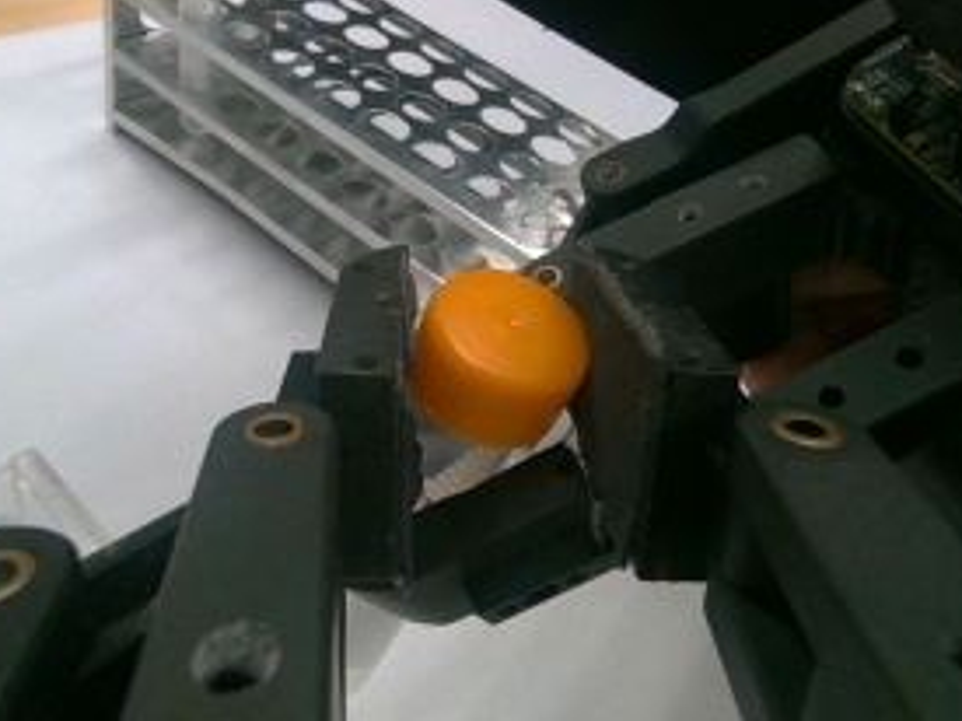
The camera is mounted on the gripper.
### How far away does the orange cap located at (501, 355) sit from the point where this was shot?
9.5 cm

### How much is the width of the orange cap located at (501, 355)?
2.2 cm

